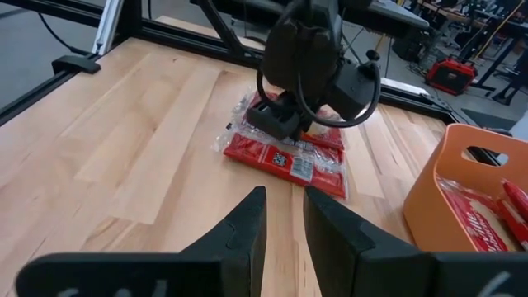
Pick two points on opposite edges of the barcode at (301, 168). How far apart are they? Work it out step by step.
True size ≈ 2.7 cm
Edge pixels: (292, 165), (311, 172)
Size in the image = sqrt((311 - 292)^2 + (172 - 165)^2) = 20 px
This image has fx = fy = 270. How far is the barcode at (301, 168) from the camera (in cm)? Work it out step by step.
Depth = focal length * true size / size in the image = 270 * 2.7 / 20 = 36.5 cm
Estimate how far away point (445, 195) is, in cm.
27.5
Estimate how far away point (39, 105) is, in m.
0.32
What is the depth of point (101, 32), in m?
0.45
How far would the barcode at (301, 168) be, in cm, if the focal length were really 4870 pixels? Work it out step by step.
Depth = focal length * true size / size in the image = 4870 * 2.7 / 20 = 657.5 cm
